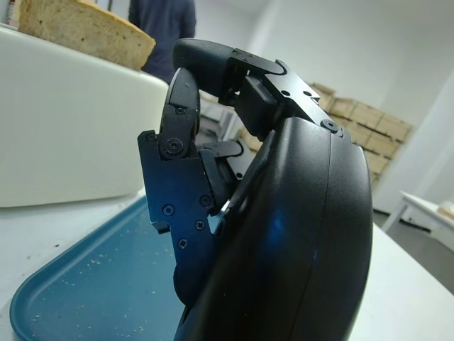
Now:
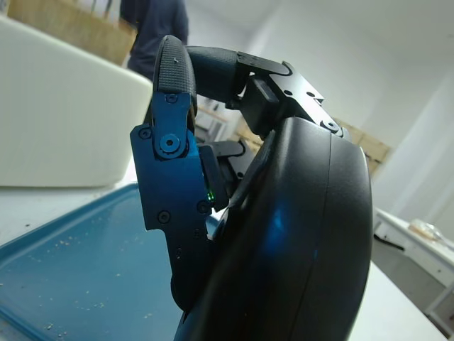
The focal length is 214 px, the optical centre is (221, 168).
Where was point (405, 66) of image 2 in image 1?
[423, 38]
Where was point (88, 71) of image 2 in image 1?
[103, 79]
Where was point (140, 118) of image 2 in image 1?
[158, 122]
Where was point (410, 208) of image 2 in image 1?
[435, 188]
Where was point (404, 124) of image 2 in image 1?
[426, 100]
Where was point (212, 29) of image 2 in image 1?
[216, 18]
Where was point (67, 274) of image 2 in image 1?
[103, 297]
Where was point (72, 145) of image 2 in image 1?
[93, 157]
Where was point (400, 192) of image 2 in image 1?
[424, 172]
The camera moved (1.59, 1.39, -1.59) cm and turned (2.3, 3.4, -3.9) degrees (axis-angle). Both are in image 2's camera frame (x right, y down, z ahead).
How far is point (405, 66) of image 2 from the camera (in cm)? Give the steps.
Match in image 1: (423, 38)
Lens distortion: too large to triangulate
Estimated depth ≈ 312.5 cm
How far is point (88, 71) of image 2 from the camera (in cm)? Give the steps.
Match in image 1: (103, 79)
Lens distortion: small
With the camera's turn undone = (103, 79) rotated by (-2.3, -3.4, 3.9) degrees = (94, 78)
Parallax in y = 78 - 71 = 7 px, too small to triangulate
Estimated depth ≈ 22.2 cm
